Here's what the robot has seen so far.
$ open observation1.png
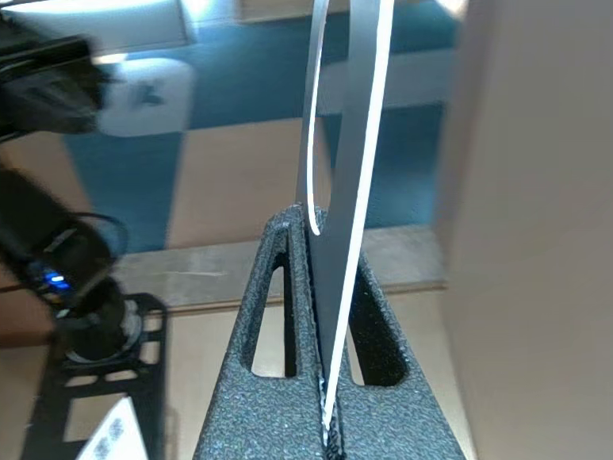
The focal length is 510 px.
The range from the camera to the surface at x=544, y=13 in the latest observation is 0.68 m.
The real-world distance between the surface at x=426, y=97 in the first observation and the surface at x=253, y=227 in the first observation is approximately 0.98 m.
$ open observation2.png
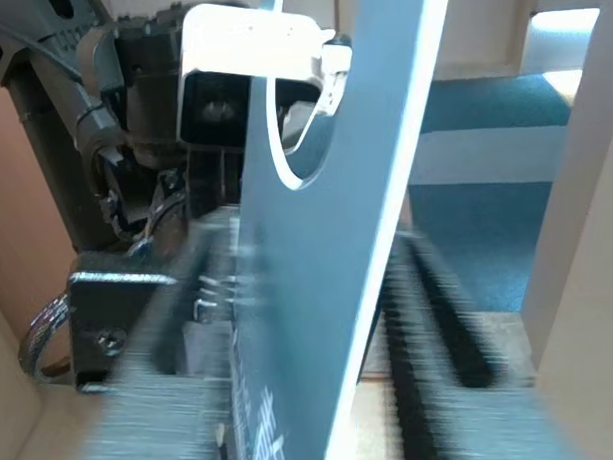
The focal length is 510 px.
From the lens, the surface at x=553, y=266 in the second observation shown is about 1.16 m away.
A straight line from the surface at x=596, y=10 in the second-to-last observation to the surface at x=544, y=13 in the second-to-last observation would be 0.13 m long.
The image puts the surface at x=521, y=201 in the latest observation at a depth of 1.88 m.
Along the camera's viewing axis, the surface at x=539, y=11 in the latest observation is 2.70 m out.
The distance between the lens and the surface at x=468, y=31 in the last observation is 2.82 m.
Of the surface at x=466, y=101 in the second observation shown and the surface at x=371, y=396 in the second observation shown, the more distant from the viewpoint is the surface at x=466, y=101 in the second observation shown.
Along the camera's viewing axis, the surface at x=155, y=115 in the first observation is 2.21 m out.
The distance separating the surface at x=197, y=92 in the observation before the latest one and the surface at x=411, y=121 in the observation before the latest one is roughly 0.98 m.
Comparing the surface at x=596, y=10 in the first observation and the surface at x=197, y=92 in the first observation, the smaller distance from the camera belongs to the surface at x=596, y=10 in the first observation.
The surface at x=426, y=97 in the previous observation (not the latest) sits 2.11 m from the camera.
